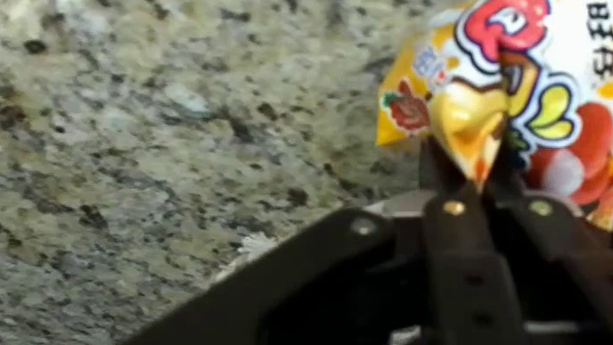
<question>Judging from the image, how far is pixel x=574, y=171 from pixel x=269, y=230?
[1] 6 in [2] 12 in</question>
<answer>[1]</answer>
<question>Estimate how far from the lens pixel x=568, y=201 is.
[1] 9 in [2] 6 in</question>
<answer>[2]</answer>
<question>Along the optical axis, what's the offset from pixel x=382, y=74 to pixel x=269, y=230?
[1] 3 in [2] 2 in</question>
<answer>[1]</answer>
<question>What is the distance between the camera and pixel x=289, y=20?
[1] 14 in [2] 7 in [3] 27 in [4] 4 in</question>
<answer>[2]</answer>
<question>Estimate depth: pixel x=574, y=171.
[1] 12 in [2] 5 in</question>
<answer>[2]</answer>
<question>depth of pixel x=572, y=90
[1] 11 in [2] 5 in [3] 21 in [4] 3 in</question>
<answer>[2]</answer>
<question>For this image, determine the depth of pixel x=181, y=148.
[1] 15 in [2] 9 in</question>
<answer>[2]</answer>
